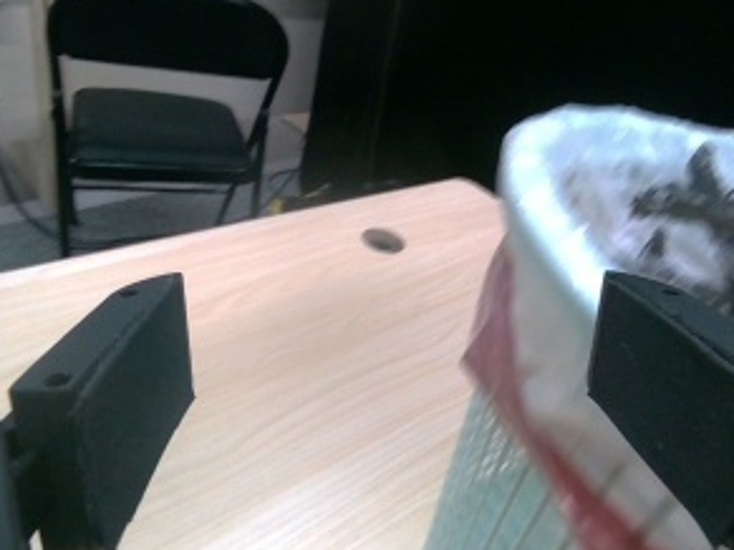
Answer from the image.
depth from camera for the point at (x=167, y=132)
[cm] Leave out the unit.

120.9

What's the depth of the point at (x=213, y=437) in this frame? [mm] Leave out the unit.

358

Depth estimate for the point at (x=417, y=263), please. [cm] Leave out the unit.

59.8

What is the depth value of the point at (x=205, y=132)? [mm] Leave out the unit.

1257

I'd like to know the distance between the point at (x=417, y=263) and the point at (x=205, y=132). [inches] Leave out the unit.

33.5

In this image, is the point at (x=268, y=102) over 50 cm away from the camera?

Yes.

